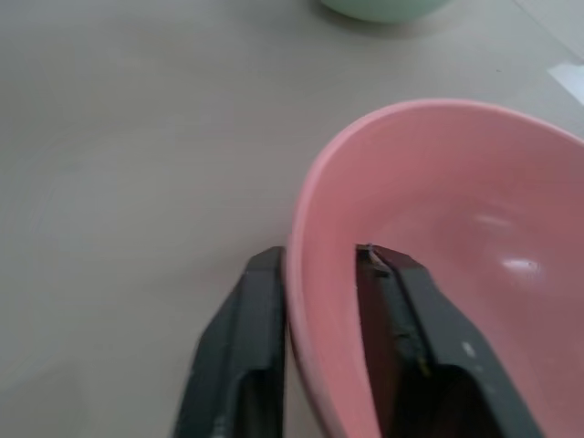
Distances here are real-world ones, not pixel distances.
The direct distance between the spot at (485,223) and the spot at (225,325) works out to 12.0 centimetres.
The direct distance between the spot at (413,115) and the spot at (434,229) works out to 5.1 centimetres.
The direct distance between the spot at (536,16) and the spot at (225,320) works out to 35.2 centimetres.
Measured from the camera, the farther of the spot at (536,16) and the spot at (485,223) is the spot at (536,16).
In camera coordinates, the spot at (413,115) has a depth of 11.2 centimetres.
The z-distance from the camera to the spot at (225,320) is 6.6 centimetres.
